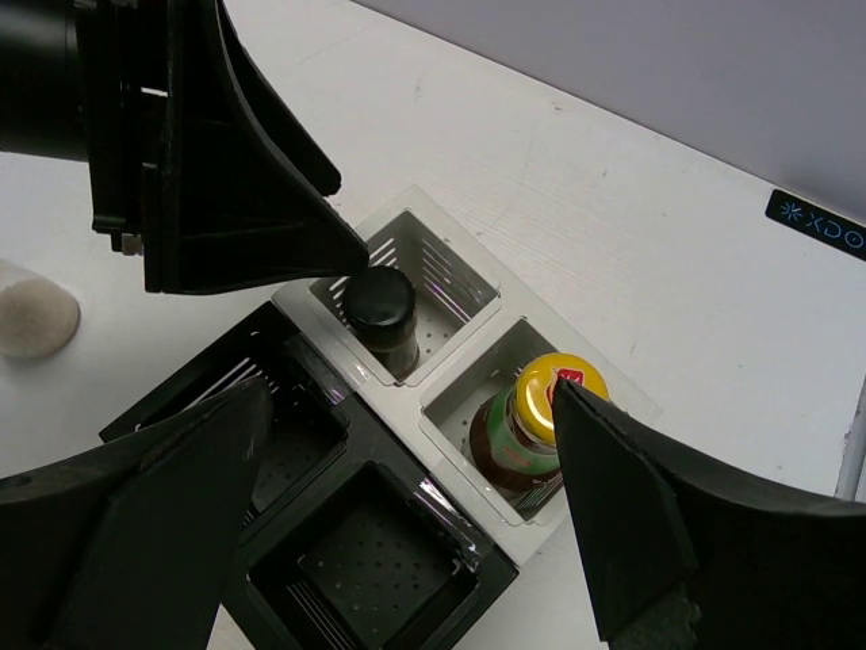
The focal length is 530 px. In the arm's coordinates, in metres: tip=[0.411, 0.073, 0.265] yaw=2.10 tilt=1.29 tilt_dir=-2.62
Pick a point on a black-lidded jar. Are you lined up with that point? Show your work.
Black-lidded jar: pixel (380, 310)
Spot straight below the gripper: (414, 462)
Error right in the picture ≈ -0.020 m
Error up in the picture ≈ 0.077 m
Picture right, in the arm's axes = (cos(yaw), sin(yaw)) = (cos(2.10), sin(2.10)) = (-0.505, 0.863)
Picture up, in the arm's axes = (-sin(yaw), cos(yaw)) = (-0.863, -0.505)
Move = error right · picture right + error up · picture up = -0.020 · (-0.505, 0.863) + 0.077 · (-0.863, -0.505) = (-0.056, -0.056) m
Target = tip + move = (0.411, 0.073) + (-0.056, -0.056) = (0.355, 0.017) m
Length of the move = √((-0.056)² + (-0.056)²) = 0.079 m
Lined up (within 0.02 m)? 0.079 ≥ 0.02, so no
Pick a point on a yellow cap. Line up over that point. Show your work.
Yellow cap: pixel (536, 382)
Spot straight below the gripper: (414, 462)
Error right in the picture ≈ 0.043 m
Error up in the picture ≈ 0.013 m
Picture right, in the arm's axes = (cos(yaw), sin(yaw)) = (cos(2.10), sin(2.10)) = (-0.505, 0.863)
Picture up, in the arm's axes = (-sin(yaw), cos(yaw)) = (-0.863, -0.505)
Move = error right · picture right + error up · picture up = 0.043 · (-0.505, 0.863) + 0.013 · (-0.863, -0.505) = (-0.033, 0.031) m
Target = tip + move = (0.411, 0.073) + (-0.033, 0.031) = (0.378, 0.104) m
Length of the move = √((-0.033)² + 0.031²) = 0.045 m
Already lined up (within 0.02 m)? 0.045 ≥ 0.02, so no
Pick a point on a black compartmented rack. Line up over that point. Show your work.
Black compartmented rack: pixel (356, 555)
Spot straight below the gripper: (414, 462)
Error right in the picture ≈ -0.038 m
Error up in the picture ≈ -0.043 m
Picture right, in the arm's axes = (cos(yaw), sin(yaw)) = (cos(2.10), sin(2.10)) = (-0.505, 0.863)
Picture up, in the arm's axes = (-sin(yaw), cos(yaw)) = (-0.863, -0.505)
Move = error right · picture right + error up · picture up = -0.038 · (-0.505, 0.863) + (-0.043) · (-0.863, -0.505) = (0.056, -0.011) m
Target = tip + move = (0.411, 0.073) + (0.056, -0.011) = (0.467, 0.062) m
Length of the move = √(0.056² + (-0.011)²) = 0.057 m
Already lined up (within 0.02 m)? 0.057 ≥ 0.02, so no
